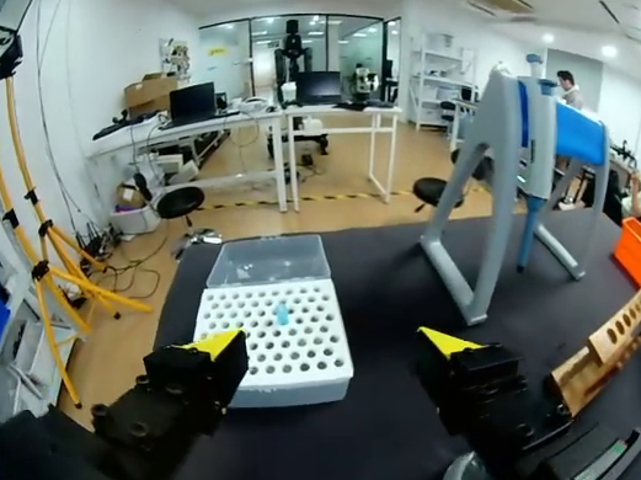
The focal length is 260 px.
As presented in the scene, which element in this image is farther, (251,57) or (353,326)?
(251,57)

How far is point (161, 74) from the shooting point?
2.56m

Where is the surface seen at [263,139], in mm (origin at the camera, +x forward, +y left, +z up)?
(3517, 823, 1440)

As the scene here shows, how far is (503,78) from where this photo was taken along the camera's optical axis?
162 mm

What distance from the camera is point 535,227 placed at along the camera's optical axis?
403 mm

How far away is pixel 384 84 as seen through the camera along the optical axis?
192.22 inches

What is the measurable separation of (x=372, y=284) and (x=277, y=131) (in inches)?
57.27

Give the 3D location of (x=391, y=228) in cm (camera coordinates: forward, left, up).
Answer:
(42.8, -12.0, 1.9)

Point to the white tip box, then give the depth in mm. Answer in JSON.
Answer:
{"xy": [273, 321], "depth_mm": 214}

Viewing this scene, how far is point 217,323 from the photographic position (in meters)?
0.21

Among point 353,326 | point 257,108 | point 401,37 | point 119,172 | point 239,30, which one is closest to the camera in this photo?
point 353,326

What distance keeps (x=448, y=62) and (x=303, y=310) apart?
199.05 inches

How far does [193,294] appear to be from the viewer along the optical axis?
0.32 metres

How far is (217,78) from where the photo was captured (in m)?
4.44

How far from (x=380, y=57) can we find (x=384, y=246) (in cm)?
588.0

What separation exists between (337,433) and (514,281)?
330 mm

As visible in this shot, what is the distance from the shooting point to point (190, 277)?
1.125 ft

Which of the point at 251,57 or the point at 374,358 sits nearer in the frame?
the point at 374,358
